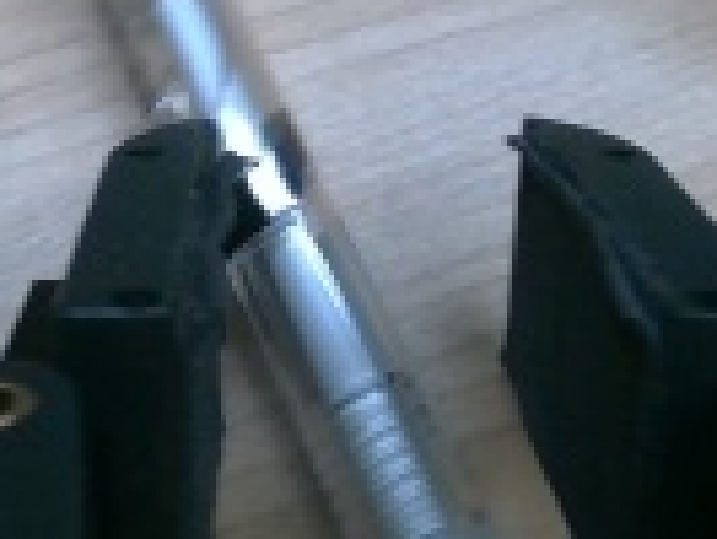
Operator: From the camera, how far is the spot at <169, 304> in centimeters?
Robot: 7.1
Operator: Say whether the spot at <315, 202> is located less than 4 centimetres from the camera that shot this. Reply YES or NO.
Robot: NO
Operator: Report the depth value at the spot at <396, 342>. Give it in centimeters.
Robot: 11.0
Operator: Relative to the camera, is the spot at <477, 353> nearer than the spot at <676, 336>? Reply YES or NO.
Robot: NO
